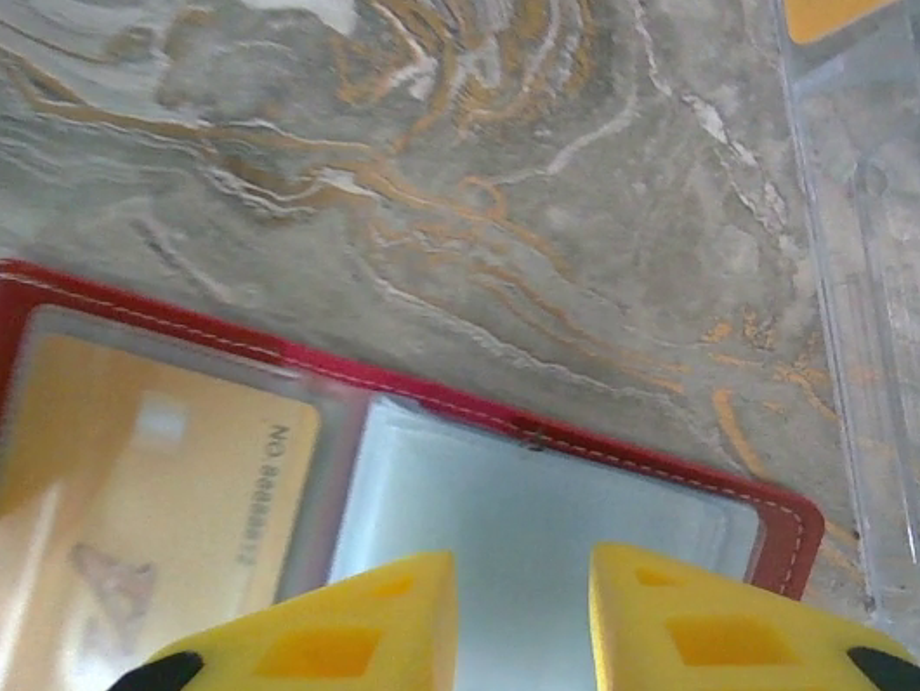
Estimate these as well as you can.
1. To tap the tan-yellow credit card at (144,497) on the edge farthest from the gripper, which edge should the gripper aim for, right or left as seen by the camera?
left
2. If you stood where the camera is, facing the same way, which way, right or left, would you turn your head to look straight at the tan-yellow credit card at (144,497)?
left
